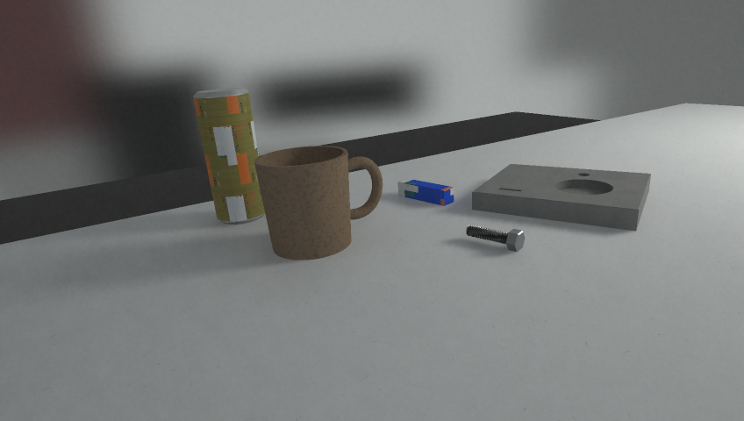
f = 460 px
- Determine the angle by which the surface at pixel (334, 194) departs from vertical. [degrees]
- roughly 3°
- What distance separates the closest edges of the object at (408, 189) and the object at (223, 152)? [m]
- roughly 0.148 m
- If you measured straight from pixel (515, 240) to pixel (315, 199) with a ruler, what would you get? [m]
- roughly 0.161 m
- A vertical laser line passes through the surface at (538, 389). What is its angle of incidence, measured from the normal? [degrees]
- roughly 0°
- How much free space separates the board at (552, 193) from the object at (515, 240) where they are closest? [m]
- roughly 0.065 m
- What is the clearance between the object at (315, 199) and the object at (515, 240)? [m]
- roughly 0.084 m
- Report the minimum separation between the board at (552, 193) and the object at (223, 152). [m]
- roughly 0.217 m
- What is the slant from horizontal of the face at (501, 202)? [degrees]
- roughly 90°
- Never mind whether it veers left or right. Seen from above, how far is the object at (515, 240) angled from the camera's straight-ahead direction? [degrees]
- roughly 47°
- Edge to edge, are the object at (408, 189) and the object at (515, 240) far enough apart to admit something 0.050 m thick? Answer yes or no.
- yes
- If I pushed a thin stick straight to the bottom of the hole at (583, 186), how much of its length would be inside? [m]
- roughly 0.009 m
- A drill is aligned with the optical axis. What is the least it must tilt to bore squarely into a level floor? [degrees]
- roughly 71°
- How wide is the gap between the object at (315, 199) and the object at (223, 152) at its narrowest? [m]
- roughly 0.057 m
